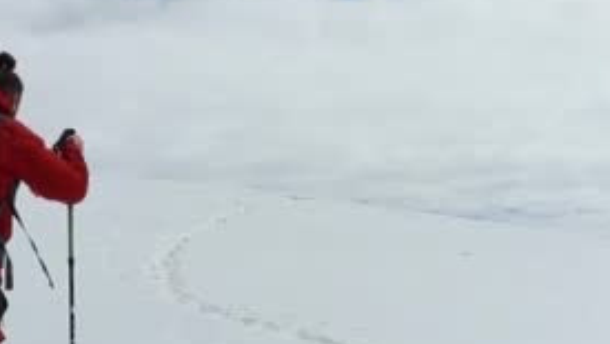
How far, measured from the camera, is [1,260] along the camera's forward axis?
4.40 meters

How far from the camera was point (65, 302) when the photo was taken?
10.4 metres

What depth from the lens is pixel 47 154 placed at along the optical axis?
4338mm

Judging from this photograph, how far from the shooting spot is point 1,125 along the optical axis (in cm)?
429

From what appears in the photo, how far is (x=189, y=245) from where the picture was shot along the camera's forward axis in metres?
17.2

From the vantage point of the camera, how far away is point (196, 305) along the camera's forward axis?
35.9 ft

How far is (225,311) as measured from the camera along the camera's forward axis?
10.6 metres
